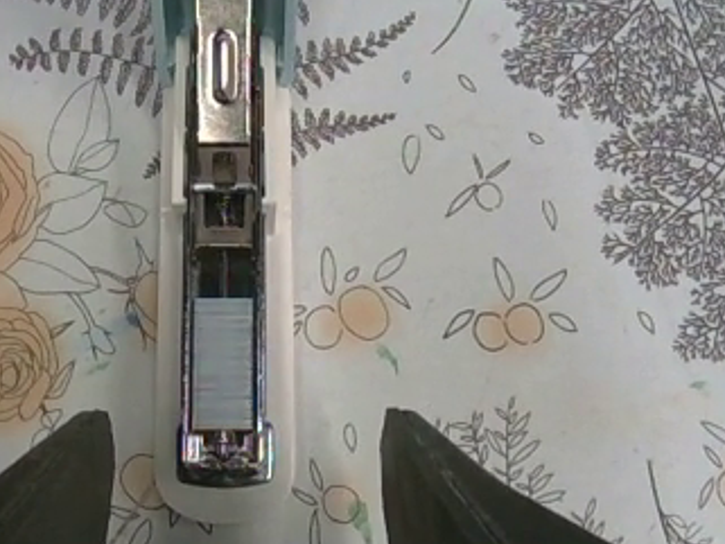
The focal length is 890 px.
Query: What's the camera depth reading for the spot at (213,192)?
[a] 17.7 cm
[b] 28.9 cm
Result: [a]
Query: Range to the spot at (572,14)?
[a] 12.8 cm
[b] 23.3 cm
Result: [b]
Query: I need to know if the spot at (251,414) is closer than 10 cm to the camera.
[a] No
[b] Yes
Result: [a]
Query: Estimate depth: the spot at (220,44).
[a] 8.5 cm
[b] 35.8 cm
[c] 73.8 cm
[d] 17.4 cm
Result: [d]
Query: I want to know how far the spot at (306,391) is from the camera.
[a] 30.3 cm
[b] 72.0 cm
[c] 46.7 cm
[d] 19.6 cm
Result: [d]
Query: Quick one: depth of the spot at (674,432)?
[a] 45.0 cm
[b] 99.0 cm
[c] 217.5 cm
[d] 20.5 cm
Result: [d]
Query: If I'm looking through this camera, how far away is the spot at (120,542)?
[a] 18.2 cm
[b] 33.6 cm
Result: [a]
